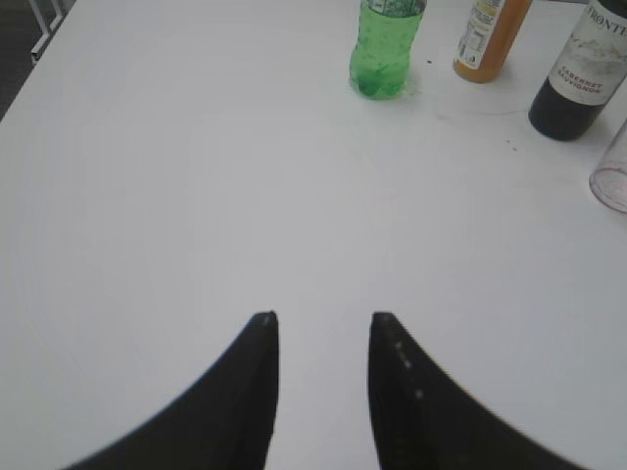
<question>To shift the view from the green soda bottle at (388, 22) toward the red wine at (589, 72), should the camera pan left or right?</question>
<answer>right</answer>
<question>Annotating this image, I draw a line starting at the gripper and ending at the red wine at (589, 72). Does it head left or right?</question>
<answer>right</answer>
